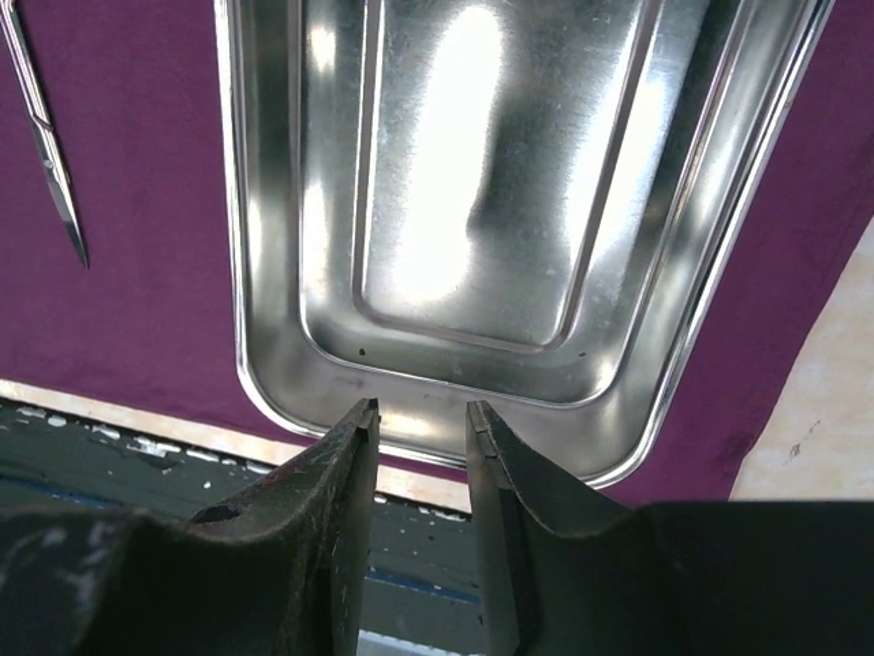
How far does the camera sit from the scissors? A rough figure will do.
Roughly 223 millimetres.
How much do the fingers need to go left or right to get in line with the purple cloth at pixel x=131, y=331? A rough figure will do.
Left by 149 millimetres.
quick check: the scissors left or right of the tool tip
Left.
side-to-side offset of the small shiny rectangular steel tray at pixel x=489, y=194 from fingertips
A rough figure will do.
Right by 24 millimetres.
Project the fingertip-to-purple cloth at pixel x=131, y=331 vector onto the approach axis: how long is it? A rough figure will do.
Roughly 91 millimetres.
how much further does the gripper need to advance to be level with the small shiny rectangular steel tray
A rough figure will do.
Roughly 90 millimetres.
